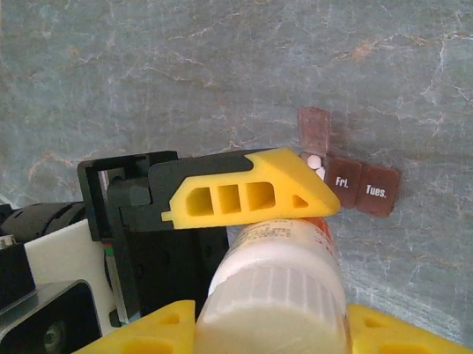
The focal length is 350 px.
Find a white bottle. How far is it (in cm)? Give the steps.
Position in the image: (271, 345)
Opposite edges: (201, 313), (344, 313)
Size in the image = 344 - 201 = 143 px
Physical size ≈ 3.4 cm
Depth = focal length · physical size / size in the image = 350 · 3.4 / 143 = 8.3 cm
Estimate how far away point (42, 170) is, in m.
0.515
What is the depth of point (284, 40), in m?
0.310
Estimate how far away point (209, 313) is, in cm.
7.8
